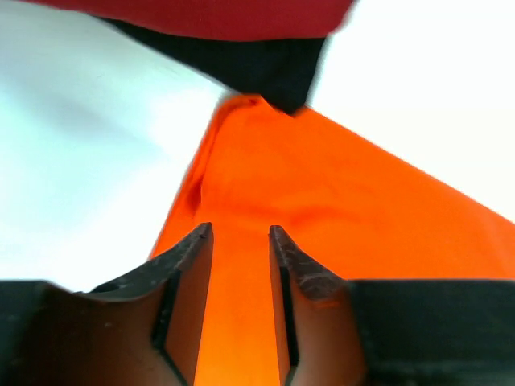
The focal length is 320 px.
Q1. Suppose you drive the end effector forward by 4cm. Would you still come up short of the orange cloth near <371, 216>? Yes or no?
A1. Yes.

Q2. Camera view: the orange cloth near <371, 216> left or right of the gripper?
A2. Right.

